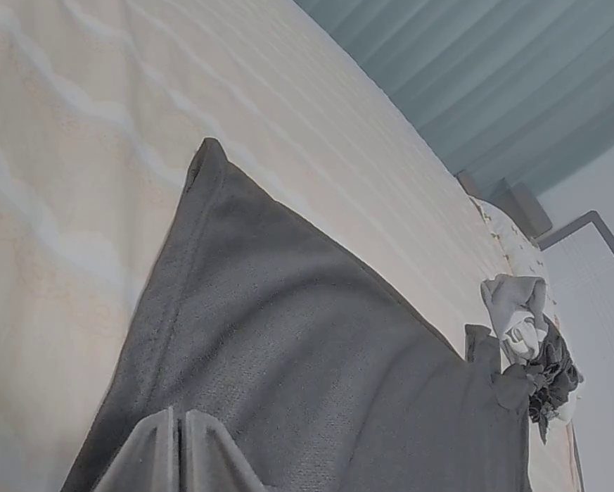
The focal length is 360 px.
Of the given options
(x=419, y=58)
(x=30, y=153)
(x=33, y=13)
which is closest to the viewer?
(x=30, y=153)

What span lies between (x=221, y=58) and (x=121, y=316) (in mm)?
292

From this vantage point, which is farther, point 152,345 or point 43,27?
point 43,27

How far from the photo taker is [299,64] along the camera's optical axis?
540 mm

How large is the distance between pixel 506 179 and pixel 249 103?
1.96 metres

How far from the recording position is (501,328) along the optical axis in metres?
0.69

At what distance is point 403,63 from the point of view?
151.4 centimetres

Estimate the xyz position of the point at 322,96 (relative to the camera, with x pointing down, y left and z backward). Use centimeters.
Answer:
(-21.5, -3.1, -52.6)

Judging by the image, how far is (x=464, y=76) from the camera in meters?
1.55

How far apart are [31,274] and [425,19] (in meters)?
1.70

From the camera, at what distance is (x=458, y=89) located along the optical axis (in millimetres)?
1593

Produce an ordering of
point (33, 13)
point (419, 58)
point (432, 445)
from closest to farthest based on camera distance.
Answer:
1. point (33, 13)
2. point (432, 445)
3. point (419, 58)

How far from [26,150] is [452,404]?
0.37 m

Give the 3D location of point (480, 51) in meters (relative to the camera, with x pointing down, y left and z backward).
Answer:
(-0.798, -0.795, -1.480)

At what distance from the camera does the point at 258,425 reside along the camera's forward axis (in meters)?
0.14

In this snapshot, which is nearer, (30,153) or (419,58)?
(30,153)

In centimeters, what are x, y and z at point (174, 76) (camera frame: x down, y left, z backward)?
(-12.6, 9.1, -24.1)

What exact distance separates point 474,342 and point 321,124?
33.6cm

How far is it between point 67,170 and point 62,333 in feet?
0.24

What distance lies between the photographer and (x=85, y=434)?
0.09 meters

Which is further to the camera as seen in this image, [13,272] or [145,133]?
[145,133]

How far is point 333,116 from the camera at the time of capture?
1.661 ft

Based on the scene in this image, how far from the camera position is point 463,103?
163.6cm
